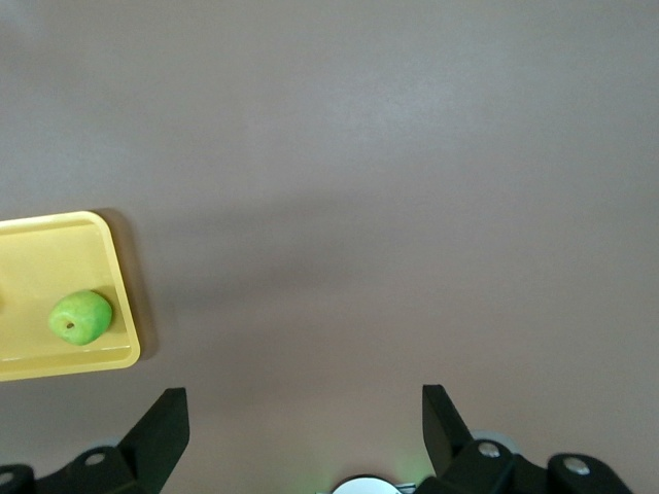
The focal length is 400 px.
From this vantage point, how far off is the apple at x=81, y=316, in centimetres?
The depth is 59.2 cm.

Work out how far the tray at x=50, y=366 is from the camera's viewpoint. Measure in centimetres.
Estimated at 66.2 cm.

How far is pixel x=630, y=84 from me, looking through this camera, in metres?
0.559 m or so.

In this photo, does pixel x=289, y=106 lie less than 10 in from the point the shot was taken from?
No.

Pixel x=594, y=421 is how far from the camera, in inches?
It's roughly 27.4 in from the lens.

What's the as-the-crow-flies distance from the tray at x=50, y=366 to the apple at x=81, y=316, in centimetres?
It comes to 15.4 cm.

